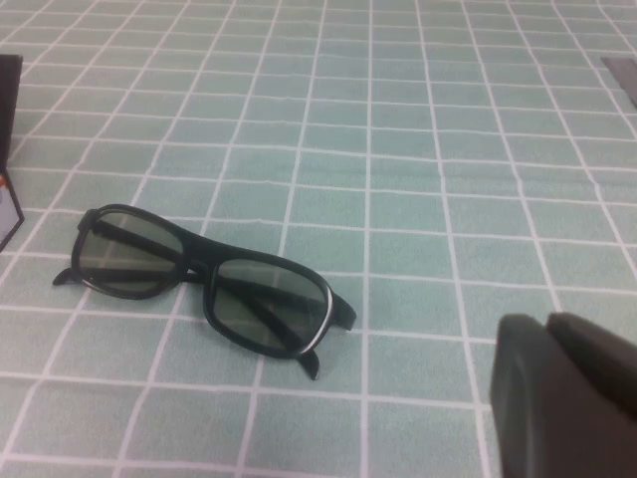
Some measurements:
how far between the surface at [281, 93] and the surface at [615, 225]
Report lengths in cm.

26

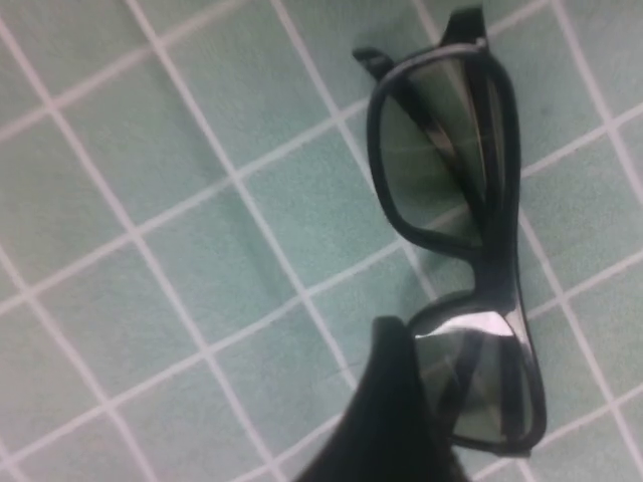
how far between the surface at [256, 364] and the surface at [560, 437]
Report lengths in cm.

12

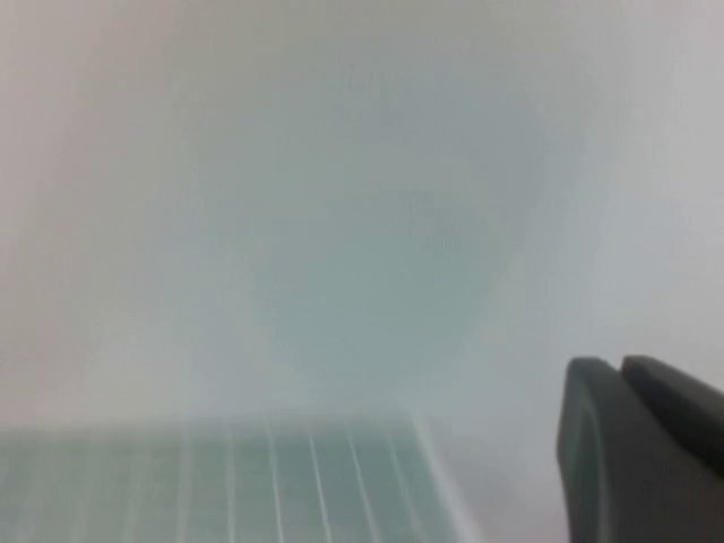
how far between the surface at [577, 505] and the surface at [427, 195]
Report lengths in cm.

54

